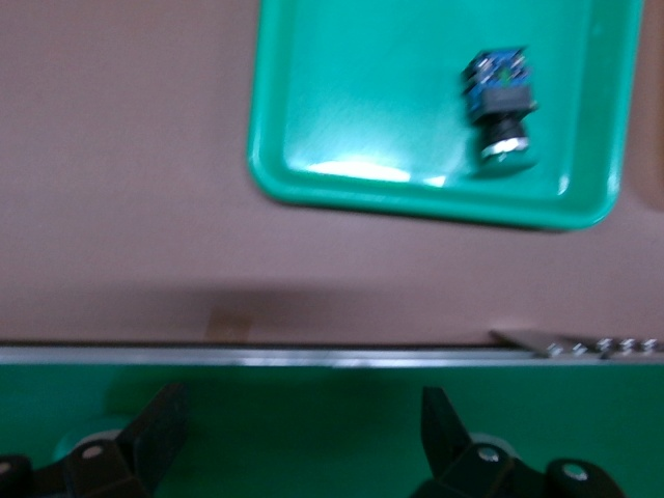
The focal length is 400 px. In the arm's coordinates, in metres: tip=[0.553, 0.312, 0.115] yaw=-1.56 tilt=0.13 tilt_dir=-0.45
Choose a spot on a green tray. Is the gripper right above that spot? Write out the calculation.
Green tray: at (360, 127)
Spot straight below the gripper: (308, 360)
Error right in the image ~ 0.038 m
Error up in the image ~ 0.147 m
Image right, in the arm's axes = (cos(yaw), sin(yaw)) = (cos(-1.56), sin(-1.56)) = (0.011, -1.000)
Image up, in the arm's axes = (-sin(yaw), cos(yaw)) = (1.000, 0.011)
Move = error right * image right + error up * image up = 0.038 * (0.011, -1.000) + 0.147 * (1.000, 0.011) = (0.147, -0.036) m
New position = tip + move = (0.553, 0.312) + (0.147, -0.036) = (0.700, 0.276) m
Length of the move = sqrt(0.147**2 + (-0.036)**2) = 0.151 m
Lined up (within 0.02 m)? 0.151 >= 0.02, so no
